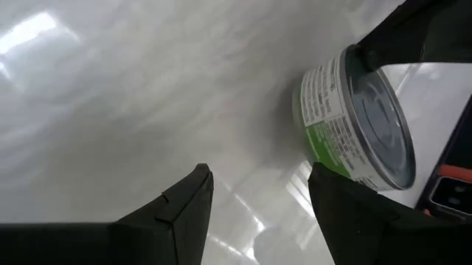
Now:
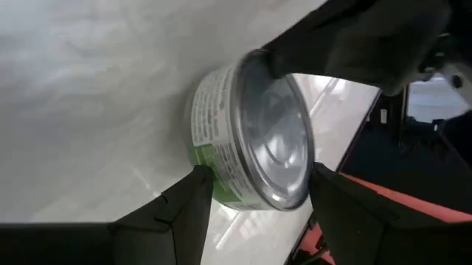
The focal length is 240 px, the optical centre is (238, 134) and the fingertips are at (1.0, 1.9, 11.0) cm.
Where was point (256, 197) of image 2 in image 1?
[369, 169]
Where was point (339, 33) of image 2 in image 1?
[434, 19]
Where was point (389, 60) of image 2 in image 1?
out of view
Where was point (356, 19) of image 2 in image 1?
[448, 4]
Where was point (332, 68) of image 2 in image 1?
[430, 53]
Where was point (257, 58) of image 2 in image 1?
[352, 52]
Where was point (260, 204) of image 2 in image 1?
[372, 178]
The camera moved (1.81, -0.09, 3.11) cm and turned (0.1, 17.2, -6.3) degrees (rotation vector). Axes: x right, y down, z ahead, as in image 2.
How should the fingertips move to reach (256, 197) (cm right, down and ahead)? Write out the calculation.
In image 1: (369, 169)
Lens distortion: small
Without the rotation = (369, 169) rotated by (-0.1, -17.2, 6.3) degrees = (283, 175)
Shift in x = 283 - 256 = 27 px
Pixels from centre = 283 - 238 = 45 px
Depth = (focal length × move right - pixels from centre × move ahead) / shift = (240 × 1.81 - 45 × 3.11) / 27 = (434.4 - 139.95) / 27 = 294.45 / 27 = 10.9 cm
Right of the camera = (x - centre x) × depth / focal length = (256 - 238) × 10.9 / 240 = 0.8 cm
Down from the camera = (y - centre y) × depth / focal length = (197 - 134) × 10.9 / 240 = 2.9 cm
From the fingertips = (right, down, depth) - fingertips = (0.8, 2.9, 10.9) - (1.0, 1.9, 11.0) = (-0.2, 1.0, -0.1) cm
Between the fingers? yes
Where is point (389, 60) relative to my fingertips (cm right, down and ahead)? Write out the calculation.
In image 1: out of view, so can't triangulate
Depth by eye ≈ 13.2 cm
Right of the camera = (x - centre x) × depth / focal length = (389 - 238) × 13.2 / 240 = 8.3 cm
Down from the camera = (y - centre y) × depth / focal length = (60 - 134) × 13.2 / 240 = -4.1 cm
From the fingertips = (right, down, depth) - fingertips = (8.3, -4.1, 13.2) - (1.0, 1.9, 11.0) = (7.3, -6.0, 2.2) cm
Between the fingers? no
